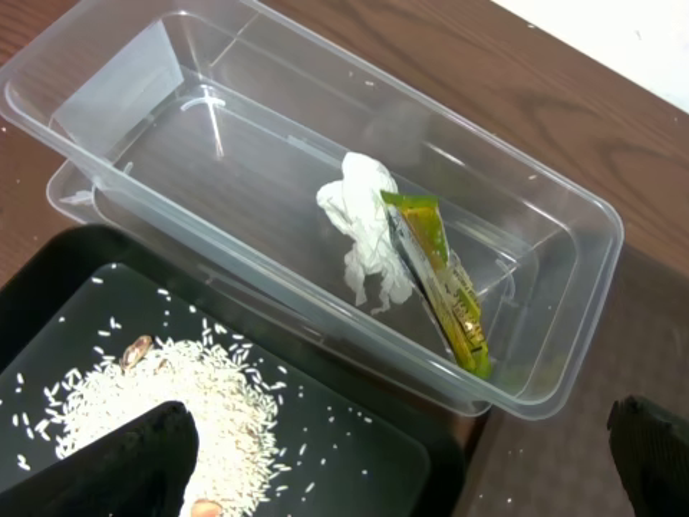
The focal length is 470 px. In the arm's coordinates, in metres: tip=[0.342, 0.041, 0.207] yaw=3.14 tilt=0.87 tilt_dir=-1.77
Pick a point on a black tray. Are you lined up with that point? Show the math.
Black tray: at (388, 473)
Spot straight below the gripper: (317, 441)
Offset right in the picture ~ 0.046 m
Offset up in the picture ~ -0.019 m
Picture right, in the arm's axes = (cos(yaw), sin(yaw)) = (cos(3.14), sin(3.14)) = (-1.000, 0.002)
Picture up, in the arm's axes = (-sin(yaw), cos(yaw)) = (-0.002, -1.000)
Move = offset right * picture right + offset up * picture up = 0.046 * (-1.000, 0.002) + (-0.019) * (-0.002, -1.000) = (-0.046, 0.019) m
New position = tip + move = (0.342, 0.041) + (-0.046, 0.019) = (0.296, 0.060) m
Distance to move = sqrt((-0.046)**2 + 0.019**2) = 0.050 m
Lined up (within 0.02 m)? 0.050 >= 0.02, so no
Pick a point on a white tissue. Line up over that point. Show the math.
White tissue: at (349, 201)
Spot straight below the gripper: (317, 441)
Offset right in the picture ~ 0.008 m
Offset up in the picture ~ 0.148 m
Picture right, in the arm's axes = (cos(yaw), sin(yaw)) = (cos(3.14), sin(3.14)) = (-1.000, 0.002)
Picture up, in the arm's axes = (-sin(yaw), cos(yaw)) = (-0.002, -1.000)
Move = offset right * picture right + offset up * picture up = 0.008 * (-1.000, 0.002) + 0.148 * (-0.002, -1.000) = (-0.008, -0.148) m
New position = tip + move = (0.342, 0.041) + (-0.008, -0.148) = (0.334, -0.107) m
Distance to move = sqrt((-0.008)**2 + (-0.148)**2) = 0.148 m
Already lined up (within 0.02 m)? 0.148 >= 0.02, so no
